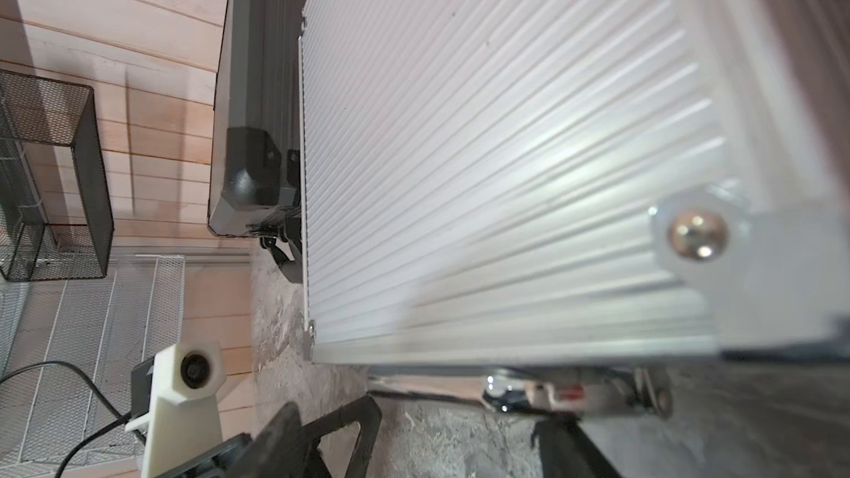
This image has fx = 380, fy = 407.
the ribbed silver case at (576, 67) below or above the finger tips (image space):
Above.
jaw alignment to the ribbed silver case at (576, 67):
0.025 metres right; 0.080 metres up.
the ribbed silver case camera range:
0.062 metres.
